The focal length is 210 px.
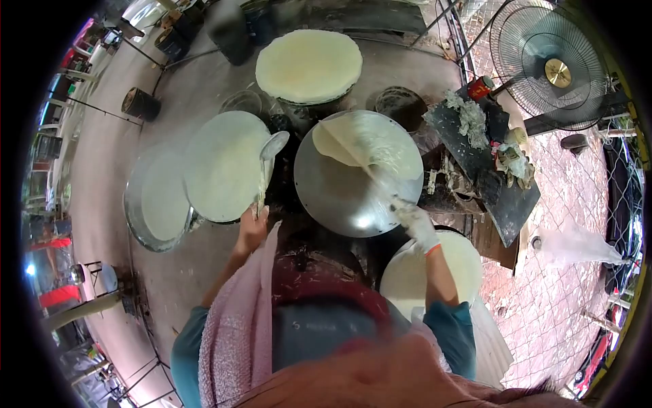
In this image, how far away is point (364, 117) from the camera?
1.925 feet

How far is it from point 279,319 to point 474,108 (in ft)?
2.625

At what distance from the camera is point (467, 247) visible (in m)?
0.609

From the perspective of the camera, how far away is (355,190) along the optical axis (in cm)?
60.0

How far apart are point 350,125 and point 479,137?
454 millimetres

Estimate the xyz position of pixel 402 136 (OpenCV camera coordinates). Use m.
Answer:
(0.186, -0.251, 0.594)

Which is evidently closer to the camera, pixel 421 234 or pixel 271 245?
pixel 271 245

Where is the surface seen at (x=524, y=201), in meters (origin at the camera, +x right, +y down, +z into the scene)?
(0.765, -0.065, 0.624)

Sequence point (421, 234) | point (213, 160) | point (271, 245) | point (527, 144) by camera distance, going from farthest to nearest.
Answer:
point (527, 144) > point (213, 160) > point (421, 234) > point (271, 245)

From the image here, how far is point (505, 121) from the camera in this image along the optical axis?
0.543 metres

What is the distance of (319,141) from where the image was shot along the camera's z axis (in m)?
0.571

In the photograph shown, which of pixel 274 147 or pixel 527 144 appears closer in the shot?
pixel 274 147

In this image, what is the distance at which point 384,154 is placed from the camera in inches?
23.35

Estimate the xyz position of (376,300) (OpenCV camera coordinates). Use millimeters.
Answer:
(61, 144, 341)

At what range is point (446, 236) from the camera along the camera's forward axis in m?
0.600

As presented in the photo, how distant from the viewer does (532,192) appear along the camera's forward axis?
2.052 feet

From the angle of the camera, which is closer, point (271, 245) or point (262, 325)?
point (262, 325)

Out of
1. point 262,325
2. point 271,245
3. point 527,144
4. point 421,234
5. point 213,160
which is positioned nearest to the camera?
point 262,325

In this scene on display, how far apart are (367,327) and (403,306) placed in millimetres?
400

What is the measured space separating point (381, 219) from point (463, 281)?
0.404 m

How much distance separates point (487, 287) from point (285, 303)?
6.374ft

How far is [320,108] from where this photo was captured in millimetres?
713

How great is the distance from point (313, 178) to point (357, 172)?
0.129 metres
